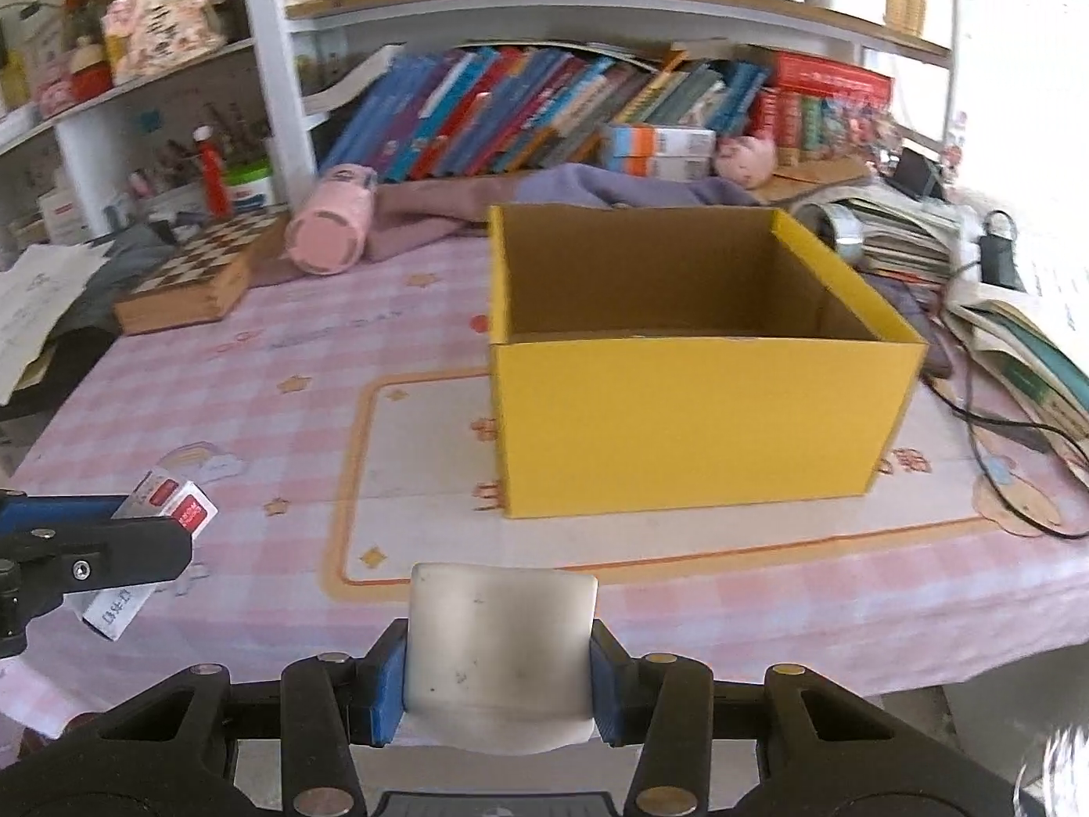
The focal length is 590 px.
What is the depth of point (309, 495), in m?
0.372
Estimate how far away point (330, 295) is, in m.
0.583
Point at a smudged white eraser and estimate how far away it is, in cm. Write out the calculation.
Location: (502, 645)
Opposite edges: (496, 753), (506, 567)
Size in pixels = √((506 − 496)² + (753 − 567)²) = 186 px
Actual size ≈ 4.4 cm
Depth = focal length × actual size ÷ size in pixels = 590 × 4.4 ÷ 186 = 14.0 cm
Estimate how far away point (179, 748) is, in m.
0.061
